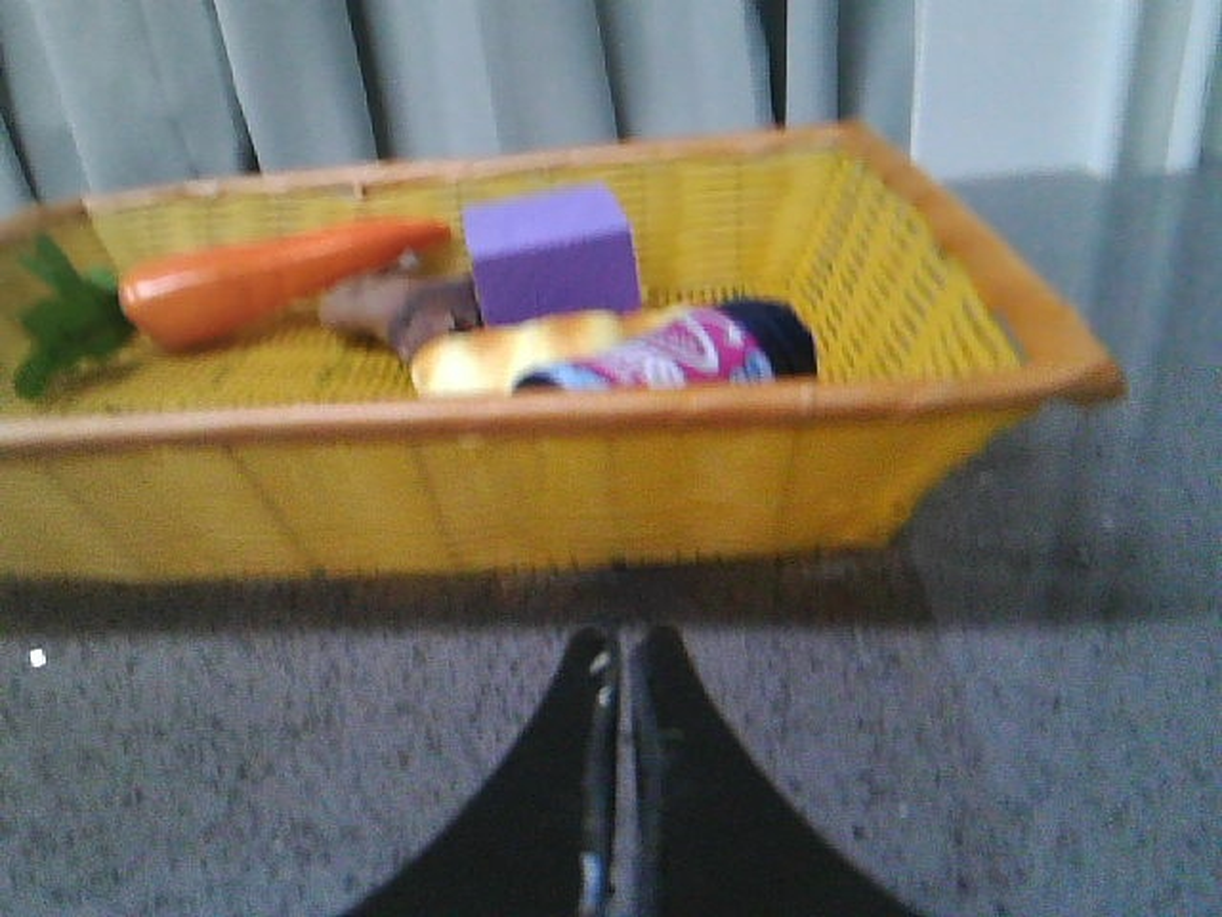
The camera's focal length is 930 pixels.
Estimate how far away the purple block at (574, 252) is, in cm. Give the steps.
Actual span ≈ 5.7 cm
Edges: (472, 270), (631, 243)
Span in pixels = sqrt((631 - 472)^2 + (270 - 243)^2) = 161 px
Distance = focal length * actual span / span in pixels = 930 * 5.7 / 161 = 32.9 cm
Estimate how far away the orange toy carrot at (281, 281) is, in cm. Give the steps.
Actual span ≈ 11.5 cm
Edges: (124, 313), (395, 258)
Span in pixels = sqrt((395 - 124)^2 + (313 - 258)^2) = 277 px
Distance = focal length * actual span / span in pixels = 930 * 11.5 / 277 = 38.6 cm
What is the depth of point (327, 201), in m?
0.449
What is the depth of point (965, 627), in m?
0.226
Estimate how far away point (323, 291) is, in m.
0.420
